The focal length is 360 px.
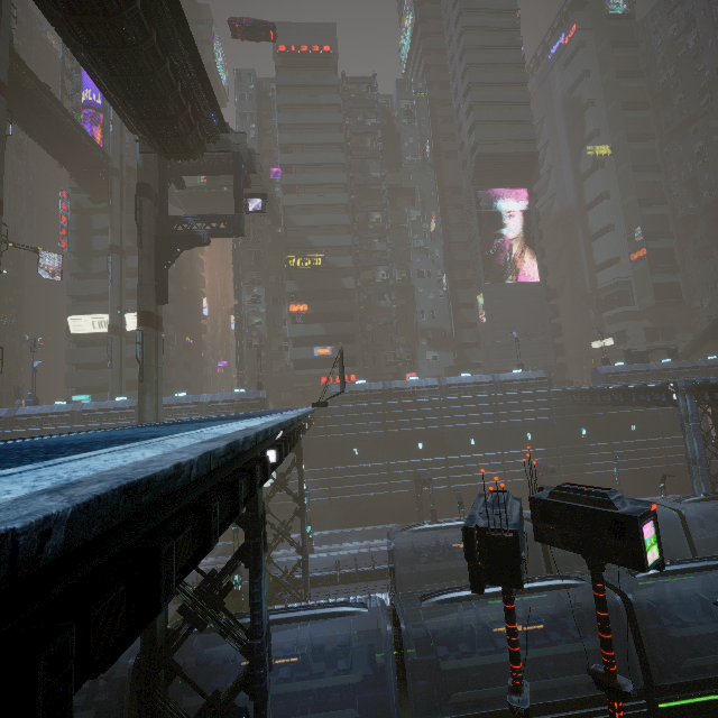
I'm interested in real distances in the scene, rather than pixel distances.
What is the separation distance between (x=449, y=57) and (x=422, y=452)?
62.2m

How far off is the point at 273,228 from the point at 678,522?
5133 cm

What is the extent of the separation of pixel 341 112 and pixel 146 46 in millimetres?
45142

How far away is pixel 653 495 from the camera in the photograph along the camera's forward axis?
125 ft

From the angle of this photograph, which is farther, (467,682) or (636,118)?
(636,118)

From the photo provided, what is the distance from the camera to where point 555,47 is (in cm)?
7338

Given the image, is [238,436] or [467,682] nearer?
[238,436]

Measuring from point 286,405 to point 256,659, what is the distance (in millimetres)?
40653

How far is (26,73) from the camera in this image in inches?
1200

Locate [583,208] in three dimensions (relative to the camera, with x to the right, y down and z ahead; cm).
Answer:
(4312, -2892, 6881)

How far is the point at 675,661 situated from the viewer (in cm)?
1400

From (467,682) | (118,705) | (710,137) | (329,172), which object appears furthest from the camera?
(710,137)

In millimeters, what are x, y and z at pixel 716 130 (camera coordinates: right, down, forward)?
(62176, -39726, 62469)

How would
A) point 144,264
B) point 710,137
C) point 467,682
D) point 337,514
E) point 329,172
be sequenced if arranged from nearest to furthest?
point 467,682 < point 144,264 < point 337,514 < point 329,172 < point 710,137

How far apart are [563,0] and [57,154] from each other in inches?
3881

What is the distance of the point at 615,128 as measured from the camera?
64062mm

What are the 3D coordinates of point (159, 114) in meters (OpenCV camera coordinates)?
(-10.46, -12.82, 18.86)

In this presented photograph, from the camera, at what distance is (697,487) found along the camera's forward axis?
2505 centimetres

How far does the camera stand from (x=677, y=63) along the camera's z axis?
68312 mm

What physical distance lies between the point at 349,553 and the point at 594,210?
2839 inches

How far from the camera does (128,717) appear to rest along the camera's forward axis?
11.0m

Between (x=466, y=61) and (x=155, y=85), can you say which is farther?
(x=466, y=61)

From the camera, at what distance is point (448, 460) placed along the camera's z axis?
3653 cm
